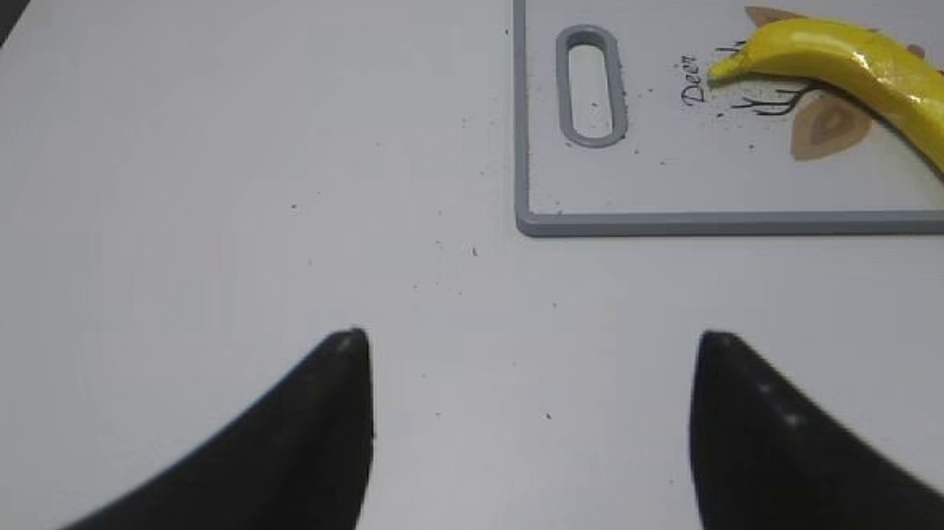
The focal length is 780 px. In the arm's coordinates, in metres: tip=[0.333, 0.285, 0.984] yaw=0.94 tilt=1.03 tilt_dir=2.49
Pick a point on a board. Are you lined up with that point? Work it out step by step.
Board: at (641, 180)
Where the gripper would land if lowered straight down: below the picture
Gap right in the picture ≈ 0.073 m
Gap up in the picture ≈ 0.227 m
Picture right, in the arm's axes = (cos(yaw), sin(yaw)) = (cos(0.94), sin(0.94)) = (0.590, 0.808)
Picture up, in the arm's axes = (-sin(yaw), cos(yaw)) = (-0.808, 0.590)
Move = gap right × picture right + gap up × picture up = 0.073 × (0.590, 0.808) + 0.227 × (-0.808, 0.590) = (-0.140, 0.193) m
New position = tip + move = (0.333, 0.285) + (-0.140, 0.193) = (0.193, 0.478) m
Length of the move = √((-0.140)² + 0.193²) = 0.238 m
Lined up (within 0.02 m)? 0.238 ≥ 0.02, so no
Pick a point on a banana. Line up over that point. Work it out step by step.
Banana: at (882, 98)
Where the gripper would land if lowered straight down: below the picture
Gap right in the picture ≈ 0.211 m
Gap up in the picture ≈ 0.272 m
Picture right, in the arm's axes = (cos(yaw), sin(yaw)) = (cos(0.94), sin(0.94)) = (0.590, 0.808)
Picture up, in the arm's axes = (-sin(yaw), cos(yaw)) = (-0.808, 0.590)
Move = gap right × picture right + gap up × picture up = 0.211 × (0.590, 0.808) + 0.272 × (-0.808, 0.590) = (-0.095, 0.331) m
New position = tip + move = (0.333, 0.285) + (-0.095, 0.331) = (0.238, 0.616) m
Length of the move = √((-0.095)² + 0.331²) = 0.344 m
Lined up before moving (within 0.02 m)? 0.344 ≥ 0.02, so no
